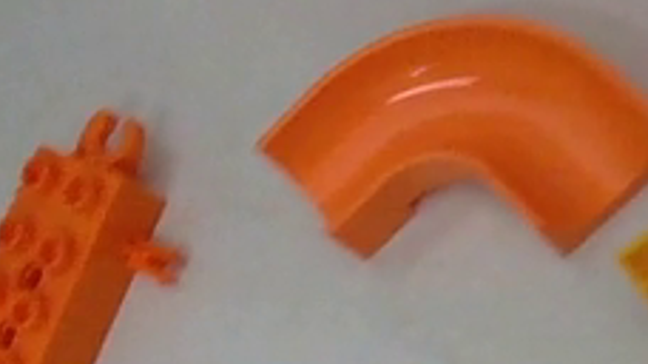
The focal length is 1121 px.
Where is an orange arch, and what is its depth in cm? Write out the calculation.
Pixel: (476, 129)
Endpoints: (353, 248), (580, 45)
Size in the image = √((580 - 353)² + (248 - 45)²) = 305 px
Actual size ≈ 6.3 cm
Depth = focal length · actual size / size in the image = 1121 · 6.3 / 305 = 23.2 cm
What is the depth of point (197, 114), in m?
0.287
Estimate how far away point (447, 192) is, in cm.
24.4
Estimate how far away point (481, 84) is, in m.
0.230
